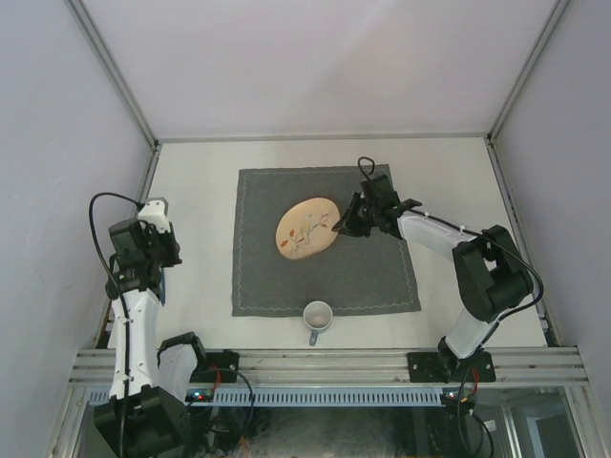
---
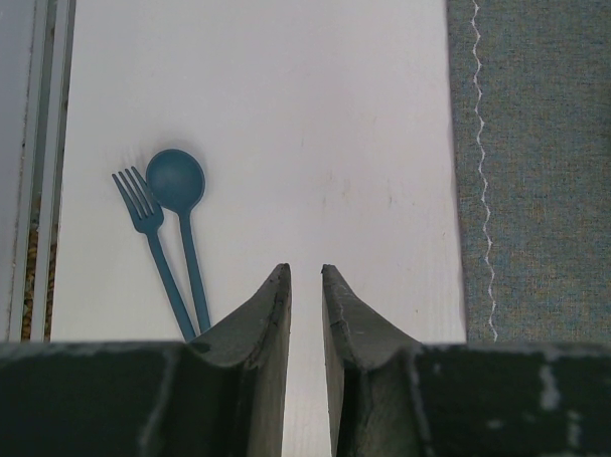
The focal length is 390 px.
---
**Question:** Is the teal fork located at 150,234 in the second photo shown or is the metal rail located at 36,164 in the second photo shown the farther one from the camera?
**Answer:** Between the teal fork located at 150,234 in the second photo shown and the metal rail located at 36,164 in the second photo shown, the one lying at greater depth is the metal rail.

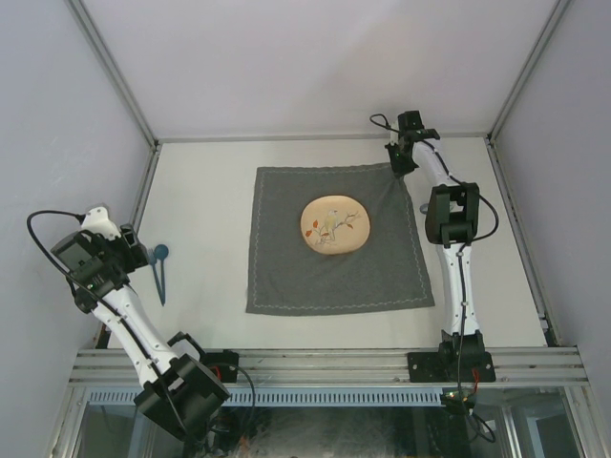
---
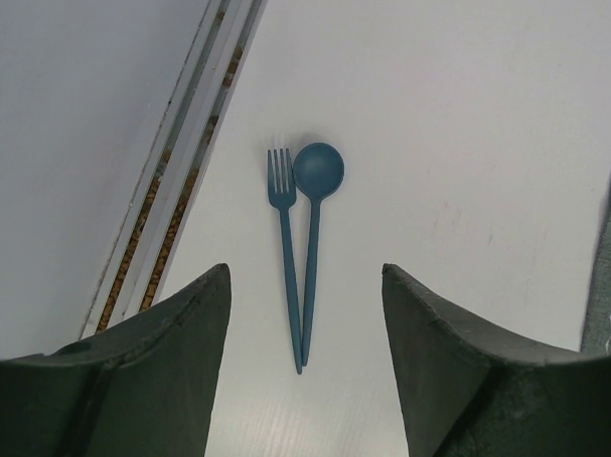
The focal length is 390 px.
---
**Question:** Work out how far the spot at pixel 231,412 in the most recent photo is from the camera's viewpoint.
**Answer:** From where the picture was taken, the spot at pixel 231,412 in the most recent photo is about 307 mm away.

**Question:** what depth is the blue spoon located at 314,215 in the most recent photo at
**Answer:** The scene depth at the blue spoon located at 314,215 in the most recent photo is 320 mm.

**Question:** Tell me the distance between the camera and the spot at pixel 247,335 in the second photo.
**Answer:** The spot at pixel 247,335 in the second photo appears at a camera distance of 82 mm.

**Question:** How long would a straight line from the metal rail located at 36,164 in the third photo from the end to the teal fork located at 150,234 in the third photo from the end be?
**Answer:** The real-world distance between the metal rail located at 36,164 in the third photo from the end and the teal fork located at 150,234 in the third photo from the end is approximately 142 mm.

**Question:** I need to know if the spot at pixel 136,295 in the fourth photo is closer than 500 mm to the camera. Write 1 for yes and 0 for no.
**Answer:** 1

